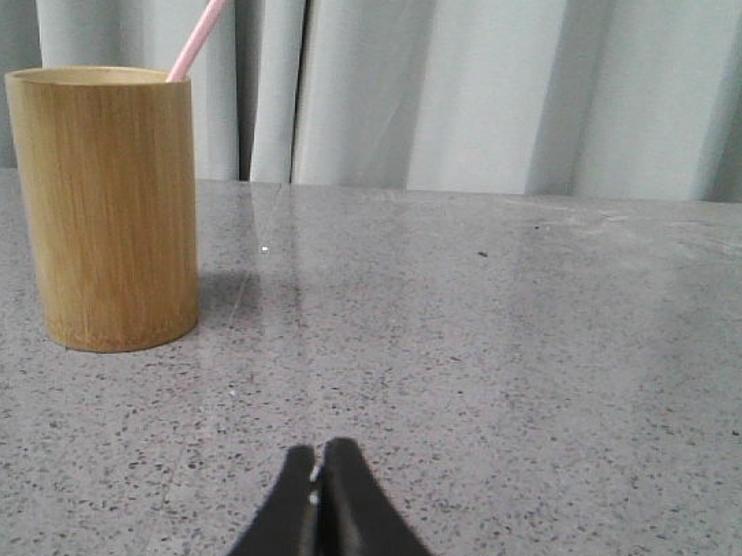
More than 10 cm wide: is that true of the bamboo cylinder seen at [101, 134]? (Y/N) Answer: N
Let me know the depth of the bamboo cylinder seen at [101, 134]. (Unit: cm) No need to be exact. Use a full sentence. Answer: From the lens, the bamboo cylinder seen at [101, 134] is about 29 cm away.
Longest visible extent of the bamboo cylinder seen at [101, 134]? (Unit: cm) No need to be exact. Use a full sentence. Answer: The estimated length of the bamboo cylinder seen at [101, 134] is 15 cm.
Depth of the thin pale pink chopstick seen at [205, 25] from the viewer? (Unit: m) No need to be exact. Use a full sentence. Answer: The estimated depth of the thin pale pink chopstick seen at [205, 25] from the camera is 0.32 m.
